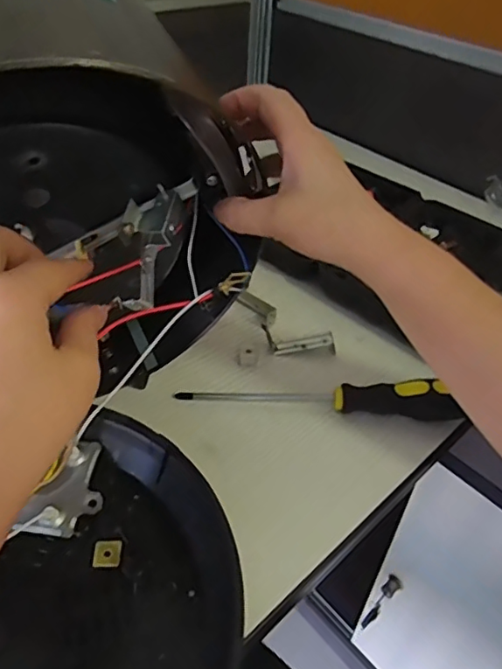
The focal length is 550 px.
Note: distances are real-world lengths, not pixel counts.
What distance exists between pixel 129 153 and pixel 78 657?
0.857 ft

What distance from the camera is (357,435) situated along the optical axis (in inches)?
15.92

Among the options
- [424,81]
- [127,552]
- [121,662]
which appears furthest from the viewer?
[424,81]

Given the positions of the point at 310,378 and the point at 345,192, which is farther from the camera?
the point at 310,378

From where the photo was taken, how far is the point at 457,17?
75.6cm

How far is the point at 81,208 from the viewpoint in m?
0.315

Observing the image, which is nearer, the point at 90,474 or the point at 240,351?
the point at 90,474

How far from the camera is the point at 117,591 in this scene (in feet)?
1.005

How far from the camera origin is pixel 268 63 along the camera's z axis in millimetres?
845

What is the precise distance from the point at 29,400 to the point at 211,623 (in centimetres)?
17.2

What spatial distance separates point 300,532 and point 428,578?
41.7cm

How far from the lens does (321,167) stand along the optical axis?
293mm

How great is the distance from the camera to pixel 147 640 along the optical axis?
0.289 m

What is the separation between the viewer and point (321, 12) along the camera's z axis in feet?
2.425

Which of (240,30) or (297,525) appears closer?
(297,525)

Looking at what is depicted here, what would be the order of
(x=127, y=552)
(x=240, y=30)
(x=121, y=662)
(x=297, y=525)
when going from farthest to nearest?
(x=240, y=30) → (x=297, y=525) → (x=127, y=552) → (x=121, y=662)

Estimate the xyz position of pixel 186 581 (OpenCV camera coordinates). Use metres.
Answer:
(-0.035, 0.135, 0.309)

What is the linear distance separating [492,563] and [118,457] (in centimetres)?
45.6

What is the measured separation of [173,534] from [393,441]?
0.169 metres

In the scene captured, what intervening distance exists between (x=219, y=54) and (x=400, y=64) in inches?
12.40

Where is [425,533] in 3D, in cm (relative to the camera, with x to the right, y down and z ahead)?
(20.5, 23.3, 65.6)

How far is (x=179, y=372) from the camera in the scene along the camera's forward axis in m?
0.441

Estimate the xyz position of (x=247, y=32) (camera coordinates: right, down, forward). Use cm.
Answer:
(-0.5, -47.4, 84.1)
